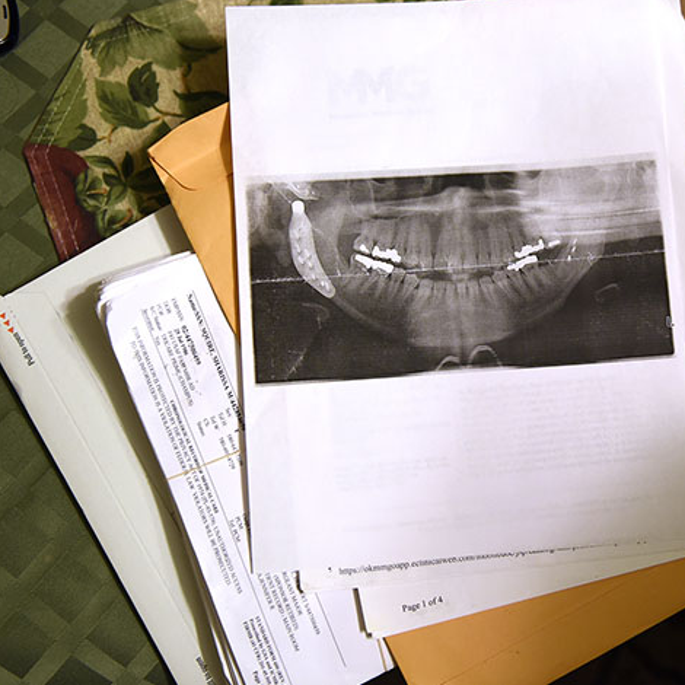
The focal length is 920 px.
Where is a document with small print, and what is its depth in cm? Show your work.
Position in the image: (472, 292)
Edges: (424, 3), (521, 567)
Span in the image = √((521 - 424)² + (567 - 3)²) = 572 px
Real span ≈ 26.7 cm
Depth = focal length · real span / span in the image = 920 · 26.7 / 572 = 42.9 cm
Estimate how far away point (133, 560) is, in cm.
45.1
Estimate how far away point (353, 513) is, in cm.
42.6
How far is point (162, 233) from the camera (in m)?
0.455
